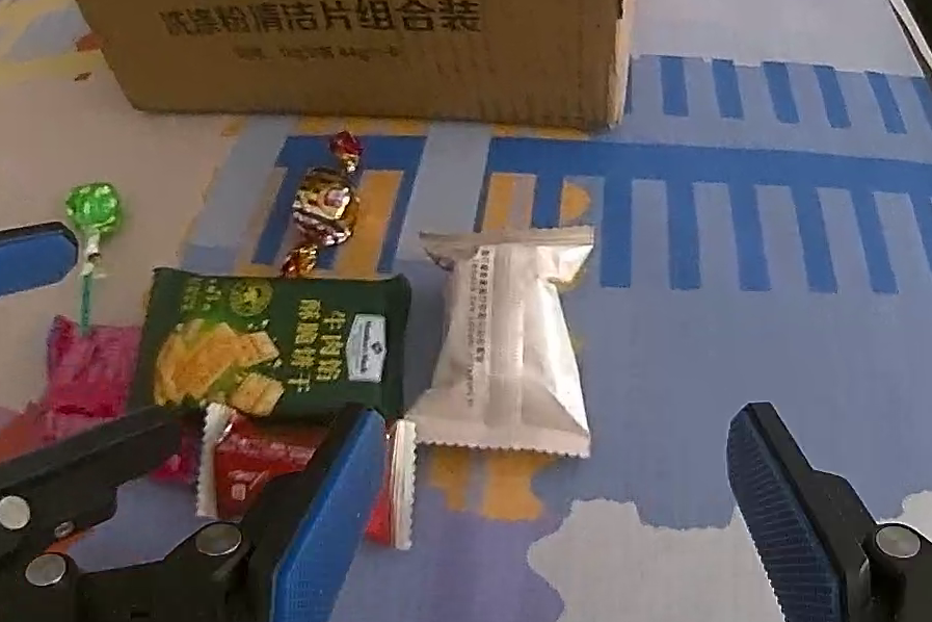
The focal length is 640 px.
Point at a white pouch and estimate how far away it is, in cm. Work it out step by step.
Position in the image: (512, 335)
Endpoints: (498, 450), (501, 231)
Apparent span = √((501 − 498)² + (450 − 231)²) = 219 px
Real span ≈ 6.0 cm
Depth = focal length × real span ÷ apparent span = 640 × 6.0 ÷ 219 = 17.5 cm
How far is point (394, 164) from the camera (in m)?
0.236
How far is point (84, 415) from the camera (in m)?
0.162
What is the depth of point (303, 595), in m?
0.072
